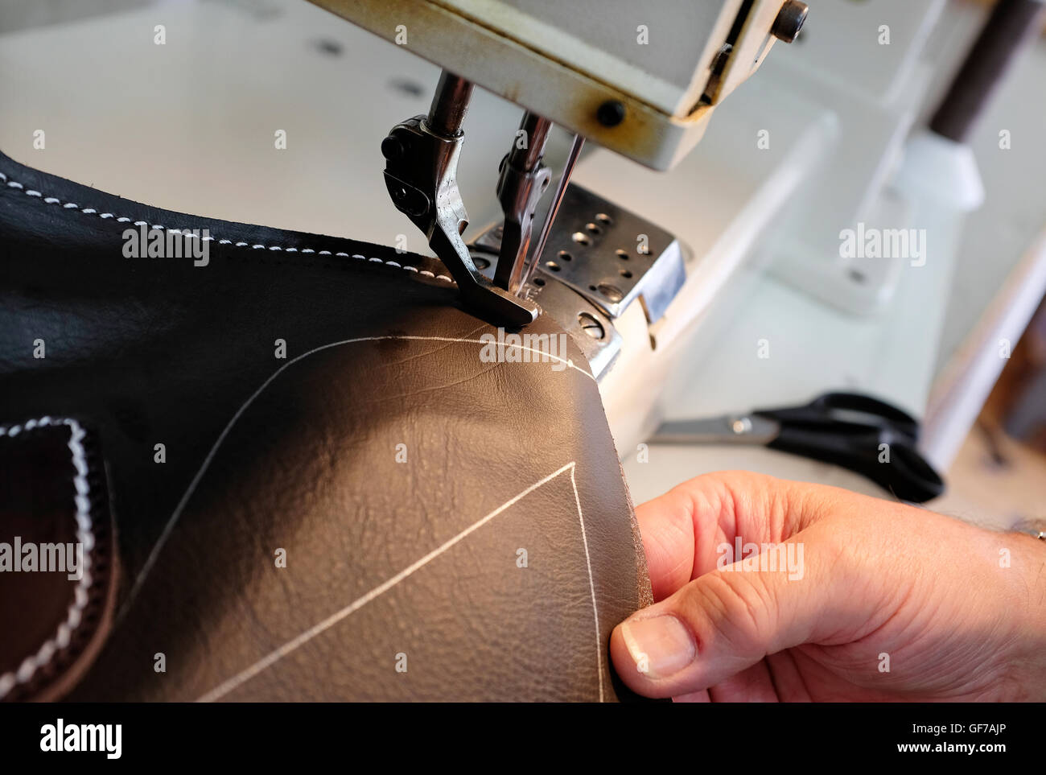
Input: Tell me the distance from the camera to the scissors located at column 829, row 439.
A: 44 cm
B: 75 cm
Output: B
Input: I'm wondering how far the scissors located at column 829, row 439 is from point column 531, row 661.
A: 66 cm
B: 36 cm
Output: B
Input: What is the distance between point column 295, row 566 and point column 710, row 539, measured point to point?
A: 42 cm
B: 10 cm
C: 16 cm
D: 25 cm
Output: D
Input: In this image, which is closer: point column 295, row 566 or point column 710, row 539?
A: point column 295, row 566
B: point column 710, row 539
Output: A
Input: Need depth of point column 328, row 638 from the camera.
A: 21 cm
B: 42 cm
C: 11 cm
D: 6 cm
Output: B
